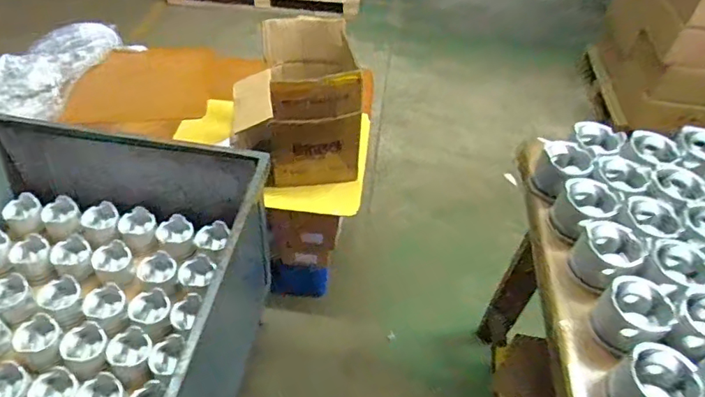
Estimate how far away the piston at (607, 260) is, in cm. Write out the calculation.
Opposite edges: (574, 243), (639, 270)
True size ≈ 11.2 cm
Size in the image = √((639 - 574)² + (270 - 243)²) = 70 px
Focal length ≈ 510 px
Distance = focal length × true size / size in the image = 510 × 11.2 / 70 = 81.6 cm
